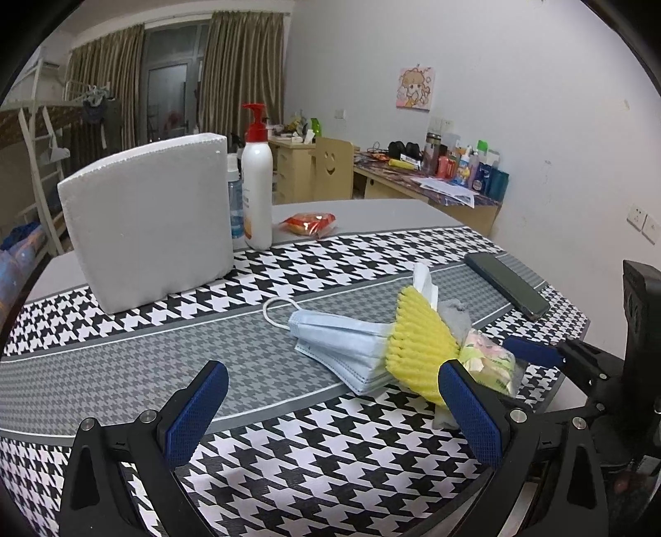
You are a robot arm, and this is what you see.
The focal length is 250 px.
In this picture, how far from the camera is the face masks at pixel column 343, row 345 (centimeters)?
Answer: 16.3
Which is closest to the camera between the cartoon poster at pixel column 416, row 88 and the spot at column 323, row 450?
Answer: spot at column 323, row 450
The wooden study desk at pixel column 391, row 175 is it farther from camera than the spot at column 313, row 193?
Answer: No
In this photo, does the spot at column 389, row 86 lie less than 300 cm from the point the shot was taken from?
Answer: Yes
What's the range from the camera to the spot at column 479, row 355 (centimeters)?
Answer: 15.3
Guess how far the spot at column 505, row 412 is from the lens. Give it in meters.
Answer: 0.064
